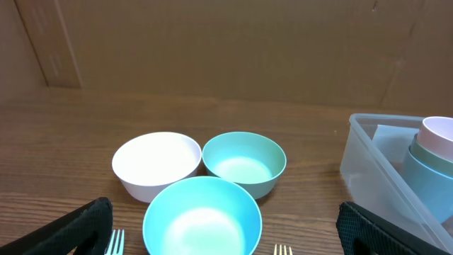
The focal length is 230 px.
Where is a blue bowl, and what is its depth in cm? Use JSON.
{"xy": [202, 222], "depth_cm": 27.7}
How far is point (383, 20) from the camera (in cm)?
50.4
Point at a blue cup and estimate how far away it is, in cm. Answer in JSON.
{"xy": [429, 183], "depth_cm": 25.8}
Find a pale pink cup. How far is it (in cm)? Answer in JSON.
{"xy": [434, 137], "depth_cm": 24.5}
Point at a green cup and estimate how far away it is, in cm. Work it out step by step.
Pixel: (244, 158)
Opposite edges: (209, 140), (277, 177)
Apparent size = √((277 − 209)² + (177 − 140)²) = 77 px
True size ≈ 11.7 cm
Depth = focal length × true size ÷ apparent size = 230 × 11.7 ÷ 77 = 34.9 cm
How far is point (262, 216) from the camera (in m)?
0.297
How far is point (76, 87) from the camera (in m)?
0.639
